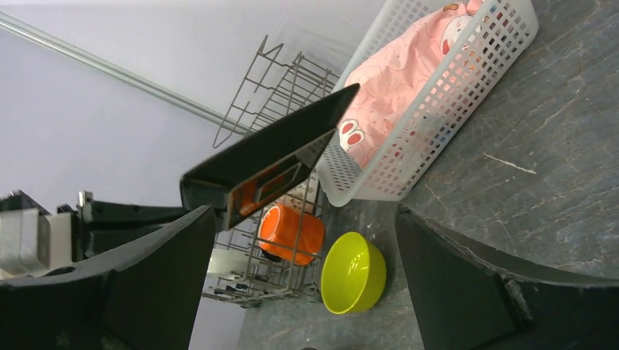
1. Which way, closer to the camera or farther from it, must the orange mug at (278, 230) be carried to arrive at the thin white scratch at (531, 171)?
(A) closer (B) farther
A
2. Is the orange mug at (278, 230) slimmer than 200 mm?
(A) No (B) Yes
B
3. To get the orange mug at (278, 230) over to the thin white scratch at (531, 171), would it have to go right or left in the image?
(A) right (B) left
A
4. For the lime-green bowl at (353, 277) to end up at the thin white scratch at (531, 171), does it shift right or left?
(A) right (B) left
A
